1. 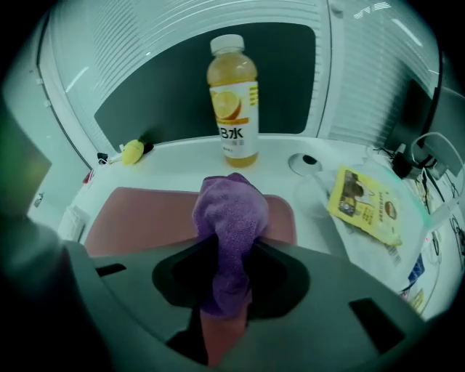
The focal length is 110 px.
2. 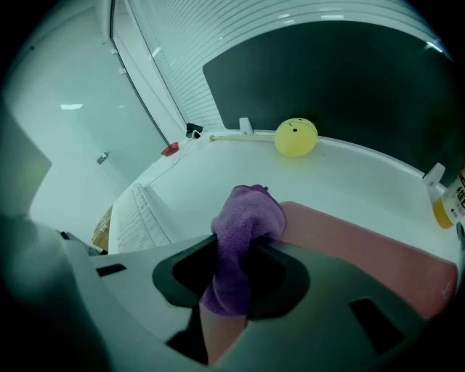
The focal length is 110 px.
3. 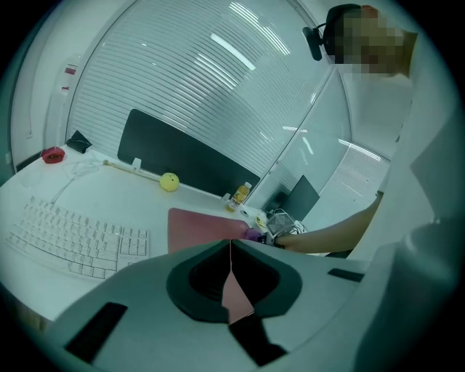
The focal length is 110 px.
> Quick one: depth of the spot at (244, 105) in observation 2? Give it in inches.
10.4
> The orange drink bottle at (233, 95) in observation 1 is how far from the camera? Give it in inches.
4.3
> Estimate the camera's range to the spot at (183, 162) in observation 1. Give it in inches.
9.4
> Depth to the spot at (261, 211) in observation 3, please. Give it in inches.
37.1
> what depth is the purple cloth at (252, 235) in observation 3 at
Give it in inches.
18.3
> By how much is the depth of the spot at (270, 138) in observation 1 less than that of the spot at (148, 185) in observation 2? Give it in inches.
3.3
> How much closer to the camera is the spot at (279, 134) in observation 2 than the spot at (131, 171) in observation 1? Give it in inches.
3.3
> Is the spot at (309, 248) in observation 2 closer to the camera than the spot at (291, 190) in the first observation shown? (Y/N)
Y
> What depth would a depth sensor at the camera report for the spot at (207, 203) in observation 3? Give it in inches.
22.0
